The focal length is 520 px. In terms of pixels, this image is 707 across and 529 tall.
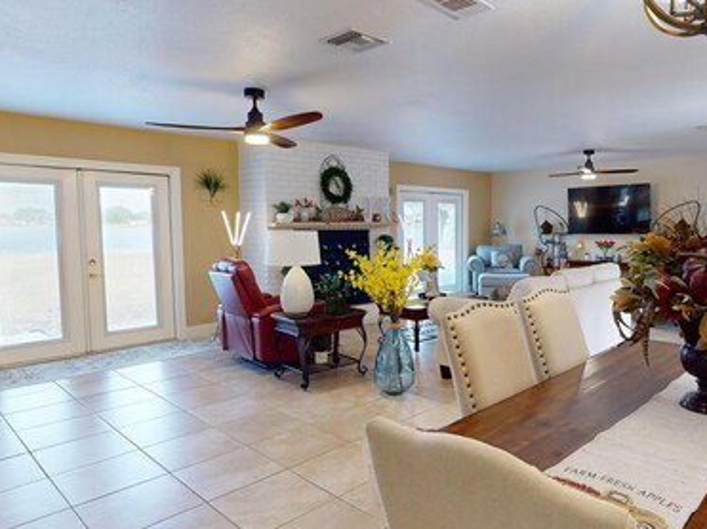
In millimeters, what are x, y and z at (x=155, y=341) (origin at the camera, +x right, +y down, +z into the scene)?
(-2115, 852, 6227)

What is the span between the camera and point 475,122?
5041 millimetres

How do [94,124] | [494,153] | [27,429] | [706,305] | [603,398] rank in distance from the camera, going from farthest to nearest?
[494,153]
[94,124]
[27,429]
[603,398]
[706,305]

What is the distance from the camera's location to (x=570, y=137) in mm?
5773

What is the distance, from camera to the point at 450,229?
9521 millimetres

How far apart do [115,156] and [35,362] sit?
2.13 metres

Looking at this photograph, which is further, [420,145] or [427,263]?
[420,145]

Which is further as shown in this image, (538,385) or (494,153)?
(494,153)

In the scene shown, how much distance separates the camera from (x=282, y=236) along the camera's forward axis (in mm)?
4304

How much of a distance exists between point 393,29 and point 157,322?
15.3ft

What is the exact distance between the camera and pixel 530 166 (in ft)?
28.6

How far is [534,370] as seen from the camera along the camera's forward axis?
1971mm

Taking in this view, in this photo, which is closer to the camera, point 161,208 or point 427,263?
point 427,263

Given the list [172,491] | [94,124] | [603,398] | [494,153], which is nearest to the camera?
[603,398]

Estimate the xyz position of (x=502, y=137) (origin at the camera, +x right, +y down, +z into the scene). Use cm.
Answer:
(174, -147, 586)

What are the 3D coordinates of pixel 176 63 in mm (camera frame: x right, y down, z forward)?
(-1071, -1259, 3512)

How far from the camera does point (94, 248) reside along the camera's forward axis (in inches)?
230

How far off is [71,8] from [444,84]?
86.8 inches

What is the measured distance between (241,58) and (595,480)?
308 cm

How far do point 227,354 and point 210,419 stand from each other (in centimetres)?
180

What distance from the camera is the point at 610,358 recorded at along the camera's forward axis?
2060 mm

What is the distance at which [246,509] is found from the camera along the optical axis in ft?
8.50

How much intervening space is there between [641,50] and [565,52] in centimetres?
44
